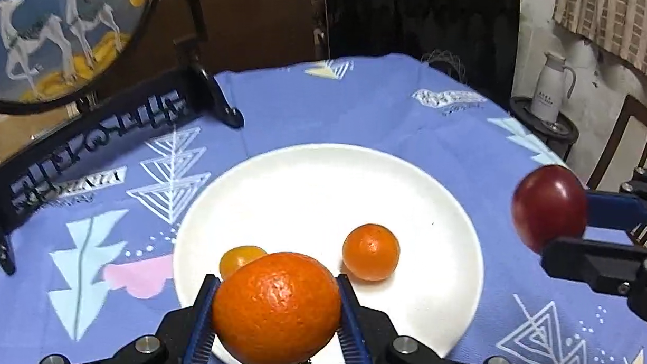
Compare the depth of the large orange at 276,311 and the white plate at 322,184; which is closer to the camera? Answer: The nearer one is the large orange.
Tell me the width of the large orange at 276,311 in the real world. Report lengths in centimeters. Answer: Looks like 4.1 centimeters.
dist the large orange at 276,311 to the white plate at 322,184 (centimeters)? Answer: Close to 25.7 centimeters.
